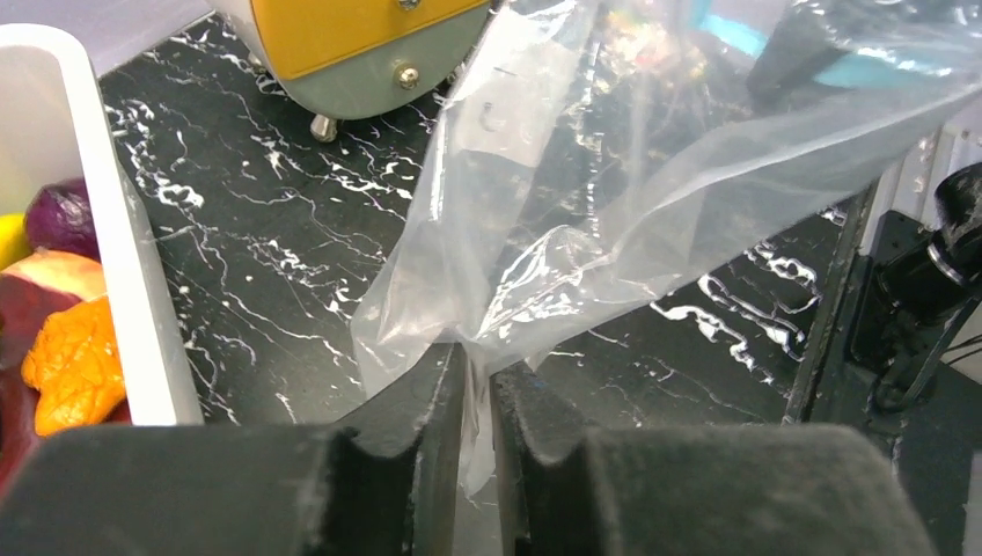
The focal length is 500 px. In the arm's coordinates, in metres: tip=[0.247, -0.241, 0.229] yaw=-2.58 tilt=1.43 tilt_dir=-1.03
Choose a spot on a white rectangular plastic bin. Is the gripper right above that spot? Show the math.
White rectangular plastic bin: pixel (56, 141)
Where the gripper would land: (440, 483)
Error right in the picture ≈ -0.288 m
Error up in the picture ≈ 0.209 m
Picture right, in the arm's axes = (cos(yaw), sin(yaw)) = (cos(-2.58), sin(-2.58)) = (-0.846, -0.533)
Picture up, in the arm's axes = (-sin(yaw), cos(yaw)) = (0.533, -0.846)
Move = error right × picture right + error up × picture up = -0.288 × (-0.846, -0.533) + 0.209 × (0.533, -0.846) = (0.355, -0.023) m
Goal = tip + move = (0.247, -0.241) + (0.355, -0.023) = (0.602, -0.264) m
Distance to move = √(0.355² + (-0.023)²) = 0.356 m
Lined up (within 0.02 m)? 0.356 ≥ 0.02, so no
